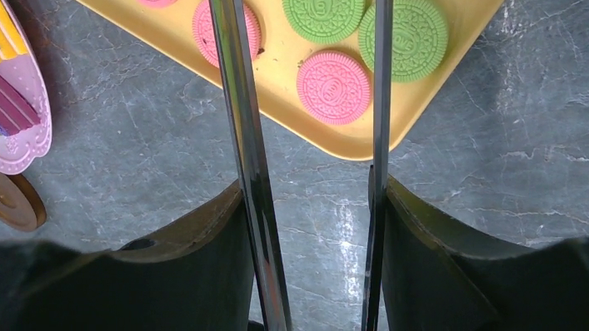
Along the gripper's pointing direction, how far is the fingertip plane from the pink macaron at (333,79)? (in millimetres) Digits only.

69

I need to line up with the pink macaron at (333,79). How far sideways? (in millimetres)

10 right

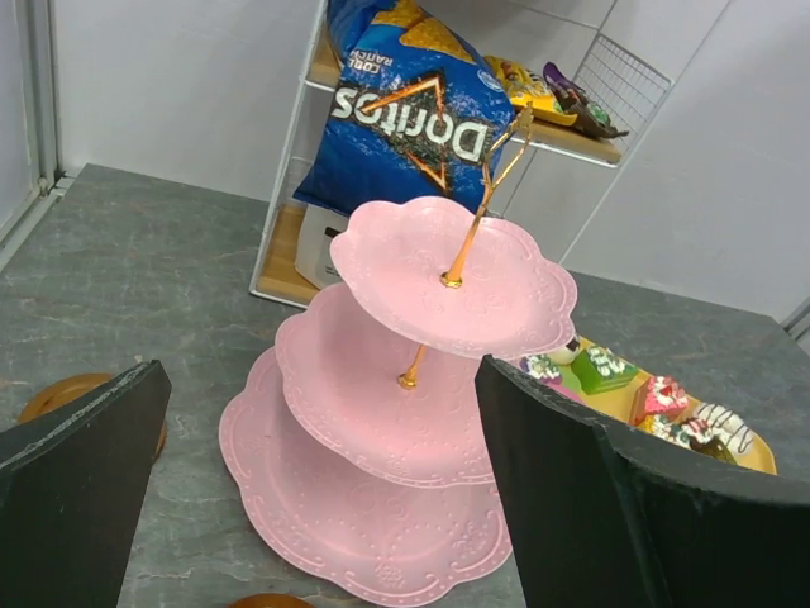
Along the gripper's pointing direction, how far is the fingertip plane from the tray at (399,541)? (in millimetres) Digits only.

48

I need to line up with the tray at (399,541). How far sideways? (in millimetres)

58 right

